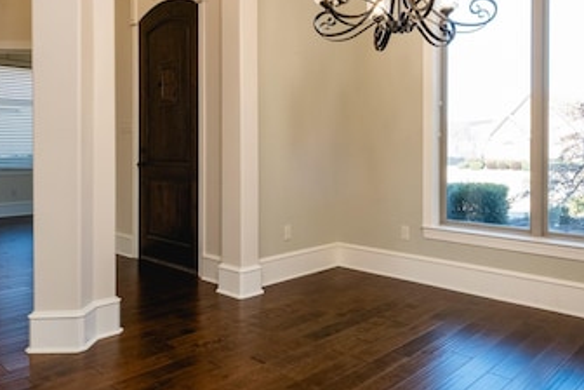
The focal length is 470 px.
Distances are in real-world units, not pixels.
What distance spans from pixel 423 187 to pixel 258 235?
55.5 inches

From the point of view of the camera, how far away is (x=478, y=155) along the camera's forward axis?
3.62 m

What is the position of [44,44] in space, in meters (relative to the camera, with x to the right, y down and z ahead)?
(-1.34, -0.84, 2.67)

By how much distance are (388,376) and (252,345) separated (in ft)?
2.66

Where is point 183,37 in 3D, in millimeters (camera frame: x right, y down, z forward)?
(-964, -1442, 4274)

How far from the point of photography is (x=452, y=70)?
3716 mm

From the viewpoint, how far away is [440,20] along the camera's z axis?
2.36 m

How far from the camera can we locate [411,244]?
3998 mm

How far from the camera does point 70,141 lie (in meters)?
2.70

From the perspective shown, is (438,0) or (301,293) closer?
(438,0)

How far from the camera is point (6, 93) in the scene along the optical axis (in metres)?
7.98

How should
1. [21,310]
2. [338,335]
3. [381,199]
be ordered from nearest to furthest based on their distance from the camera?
1. [338,335]
2. [21,310]
3. [381,199]

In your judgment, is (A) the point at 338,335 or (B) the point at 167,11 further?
(B) the point at 167,11

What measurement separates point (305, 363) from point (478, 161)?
6.92ft

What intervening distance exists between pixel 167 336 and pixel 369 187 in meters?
2.15

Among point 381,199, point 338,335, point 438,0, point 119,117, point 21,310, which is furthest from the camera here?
point 119,117

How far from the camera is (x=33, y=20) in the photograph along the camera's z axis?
2666 millimetres

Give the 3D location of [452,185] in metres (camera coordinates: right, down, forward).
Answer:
(1.35, -0.09, 3.82)

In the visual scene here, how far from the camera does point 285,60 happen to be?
154 inches

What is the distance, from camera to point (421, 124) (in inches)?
150

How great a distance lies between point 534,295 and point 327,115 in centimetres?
223

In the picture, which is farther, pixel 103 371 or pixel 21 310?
pixel 21 310

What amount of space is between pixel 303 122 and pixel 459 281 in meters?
1.83
